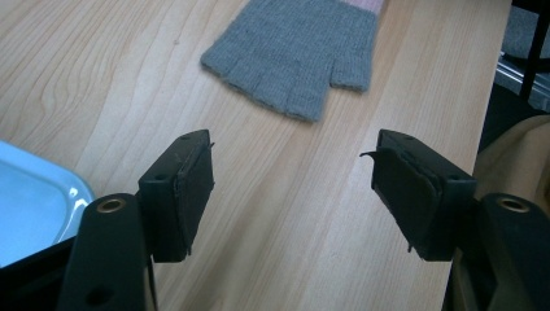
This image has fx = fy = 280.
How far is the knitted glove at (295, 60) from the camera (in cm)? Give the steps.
Physical size ≈ 12.6 cm
Edges: (201, 60), (370, 60)
Size in the image = 370 − 201 = 169 px
Distance = focal length × physical size ÷ size in the image = 280 × 12.6 ÷ 169 = 20.9 cm
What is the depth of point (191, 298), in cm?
15.6
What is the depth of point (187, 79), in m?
0.20
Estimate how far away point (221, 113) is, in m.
0.19
